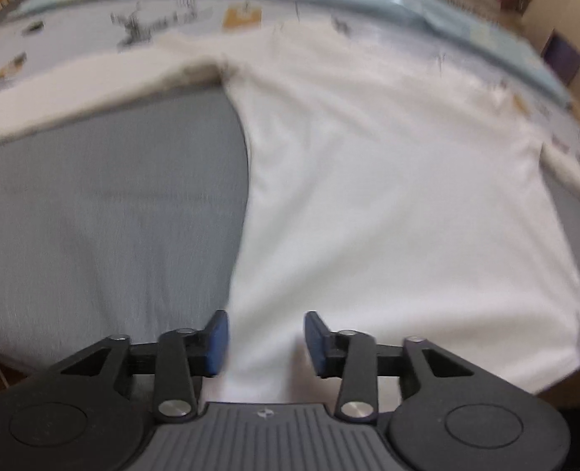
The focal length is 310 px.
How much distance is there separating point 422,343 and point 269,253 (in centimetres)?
15.1

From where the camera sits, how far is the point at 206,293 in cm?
20.6

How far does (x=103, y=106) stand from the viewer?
0.911ft

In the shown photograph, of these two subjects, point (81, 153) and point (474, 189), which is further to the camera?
point (474, 189)

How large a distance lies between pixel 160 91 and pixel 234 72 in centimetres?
9.4

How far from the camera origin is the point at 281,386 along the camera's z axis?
18.3 centimetres

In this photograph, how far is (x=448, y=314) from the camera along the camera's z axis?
9.15 inches

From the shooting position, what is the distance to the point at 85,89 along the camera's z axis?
288mm

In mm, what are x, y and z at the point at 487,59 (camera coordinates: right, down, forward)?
(577, -507, 657)

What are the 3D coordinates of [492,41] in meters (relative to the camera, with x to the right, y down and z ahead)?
(0.730, -0.688, 0.763)

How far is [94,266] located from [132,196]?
0.067 m

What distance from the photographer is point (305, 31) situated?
420 mm

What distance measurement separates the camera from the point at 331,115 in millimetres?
325

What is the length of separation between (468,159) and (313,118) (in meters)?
0.207

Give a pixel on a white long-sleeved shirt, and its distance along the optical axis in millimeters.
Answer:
[381,197], 276 millimeters

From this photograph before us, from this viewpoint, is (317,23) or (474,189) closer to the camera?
(474,189)

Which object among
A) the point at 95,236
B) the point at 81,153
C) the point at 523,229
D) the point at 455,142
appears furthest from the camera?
the point at 455,142

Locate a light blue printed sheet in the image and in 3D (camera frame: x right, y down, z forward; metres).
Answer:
[192, 18], at (-0.156, -0.369, 0.414)

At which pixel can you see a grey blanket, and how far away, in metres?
(89,222), 0.212 metres

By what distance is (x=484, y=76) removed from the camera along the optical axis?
22.09 inches
